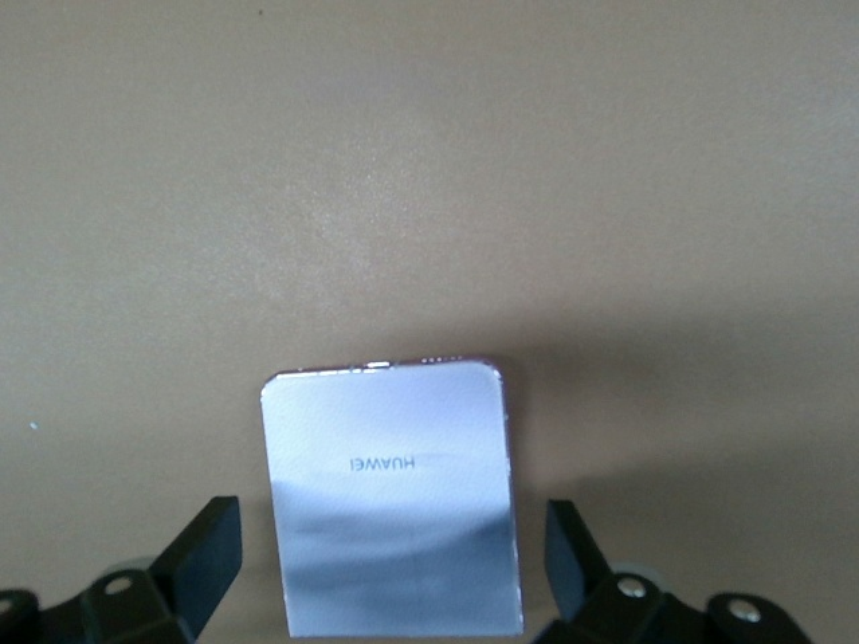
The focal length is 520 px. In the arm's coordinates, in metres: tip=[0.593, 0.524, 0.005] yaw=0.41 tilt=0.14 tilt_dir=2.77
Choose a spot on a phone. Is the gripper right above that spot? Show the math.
Phone: at (391, 495)
Going straight down, the gripper lands at: (398, 513)
Error right in the picture ≈ 0.000 m
Error up in the picture ≈ 0.009 m
Picture right, in the arm's axes = (cos(yaw), sin(yaw)) = (cos(0.41), sin(0.41)) = (0.917, 0.399)
Picture up, in the arm's axes = (-sin(yaw), cos(yaw)) = (-0.399, 0.917)
Move = error right × picture right + error up × picture up = 0.000 × (0.917, 0.399) + 0.009 × (-0.399, 0.917) = (-0.004, 0.008) m
Target = tip + move = (0.593, 0.524) + (-0.004, 0.008) = (0.589, 0.532) m
Distance to move = √((-0.004)² + 0.008²) = 0.009 m
Lined up (within 0.02 m)? 0.009 < 0.02, so yes
